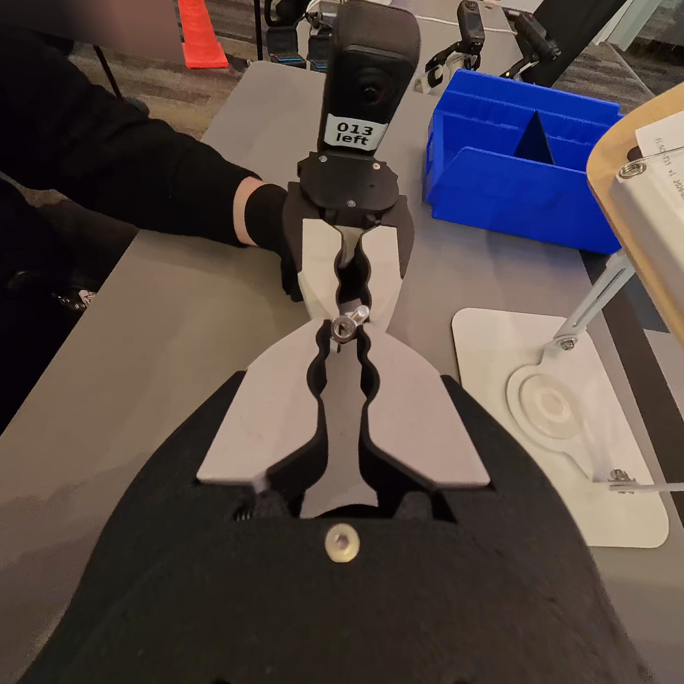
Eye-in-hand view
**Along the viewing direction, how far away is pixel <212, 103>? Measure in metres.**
1.861 m from the camera.

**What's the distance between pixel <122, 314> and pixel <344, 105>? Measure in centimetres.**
Straight line: 27.0 cm.

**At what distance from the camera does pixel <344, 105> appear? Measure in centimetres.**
16.9 cm, roughly.

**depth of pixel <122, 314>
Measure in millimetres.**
282 mm or so.

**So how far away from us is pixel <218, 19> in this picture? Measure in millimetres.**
Looks like 2511 mm.

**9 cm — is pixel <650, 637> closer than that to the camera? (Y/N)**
N

